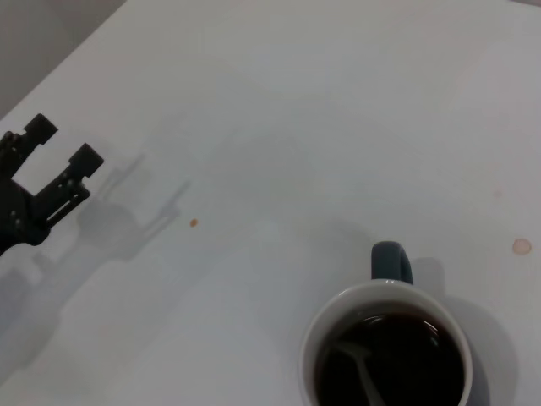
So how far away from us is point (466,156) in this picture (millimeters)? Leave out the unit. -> 365
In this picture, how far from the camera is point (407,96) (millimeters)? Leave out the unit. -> 412
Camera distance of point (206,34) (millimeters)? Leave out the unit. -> 551
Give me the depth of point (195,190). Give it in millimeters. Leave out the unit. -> 435
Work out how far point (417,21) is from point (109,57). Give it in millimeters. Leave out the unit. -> 343
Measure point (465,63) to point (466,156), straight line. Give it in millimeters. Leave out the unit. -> 91
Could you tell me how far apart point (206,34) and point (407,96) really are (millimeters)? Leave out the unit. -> 246
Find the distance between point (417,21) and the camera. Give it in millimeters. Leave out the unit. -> 451
